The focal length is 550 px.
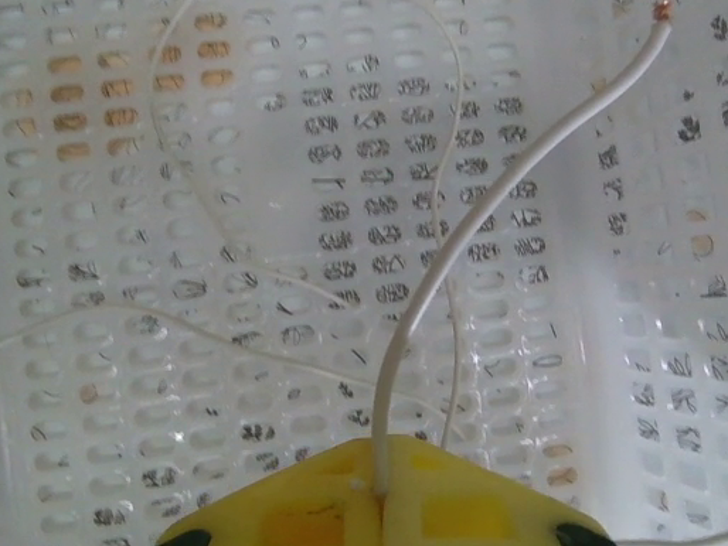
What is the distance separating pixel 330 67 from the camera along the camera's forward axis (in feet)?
0.59

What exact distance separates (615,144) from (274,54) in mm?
112

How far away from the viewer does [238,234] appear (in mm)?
176

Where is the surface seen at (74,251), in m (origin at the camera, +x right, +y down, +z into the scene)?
(-0.091, -0.007, 0.173)

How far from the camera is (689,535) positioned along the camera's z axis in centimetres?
15.3

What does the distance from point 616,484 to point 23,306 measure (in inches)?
7.69

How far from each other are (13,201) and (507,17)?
17.1cm

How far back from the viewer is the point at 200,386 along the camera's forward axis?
0.571ft

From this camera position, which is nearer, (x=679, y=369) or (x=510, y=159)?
(x=679, y=369)

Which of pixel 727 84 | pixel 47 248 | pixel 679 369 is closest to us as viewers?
pixel 727 84

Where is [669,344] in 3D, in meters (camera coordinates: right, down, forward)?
(0.087, 0.020, 0.154)

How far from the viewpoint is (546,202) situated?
18.1cm

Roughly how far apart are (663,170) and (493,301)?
2.47 inches

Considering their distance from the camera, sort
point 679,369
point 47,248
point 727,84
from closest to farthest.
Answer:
point 727,84 < point 679,369 < point 47,248

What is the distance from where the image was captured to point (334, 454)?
85 millimetres

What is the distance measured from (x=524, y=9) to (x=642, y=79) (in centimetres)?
5.2

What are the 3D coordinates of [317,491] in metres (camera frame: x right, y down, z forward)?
(-0.006, 0.029, 0.074)

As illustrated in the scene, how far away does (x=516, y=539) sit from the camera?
0.06 metres

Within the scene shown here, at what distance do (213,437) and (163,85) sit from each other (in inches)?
4.46

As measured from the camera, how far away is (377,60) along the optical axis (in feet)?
0.59

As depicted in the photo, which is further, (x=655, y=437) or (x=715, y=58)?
(x=655, y=437)

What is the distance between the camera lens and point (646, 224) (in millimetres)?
158
